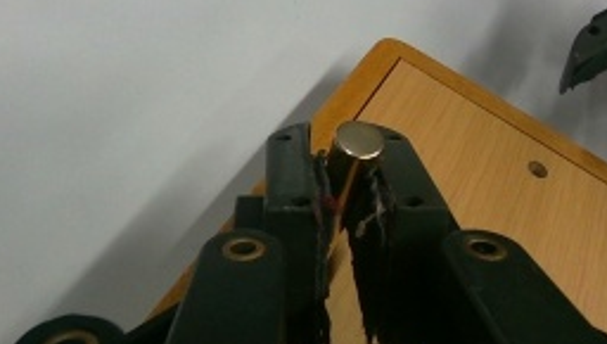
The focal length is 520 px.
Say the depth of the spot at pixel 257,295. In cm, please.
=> Approximately 5.9 cm.
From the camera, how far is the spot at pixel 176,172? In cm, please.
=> Roughly 13.5 cm from the viewpoint.
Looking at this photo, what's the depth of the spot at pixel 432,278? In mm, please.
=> The depth is 72 mm.
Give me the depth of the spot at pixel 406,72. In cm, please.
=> 15.6 cm from the camera.
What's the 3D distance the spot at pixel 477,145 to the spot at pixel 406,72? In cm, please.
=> Close to 3.1 cm.
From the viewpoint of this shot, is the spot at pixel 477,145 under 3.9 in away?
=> no
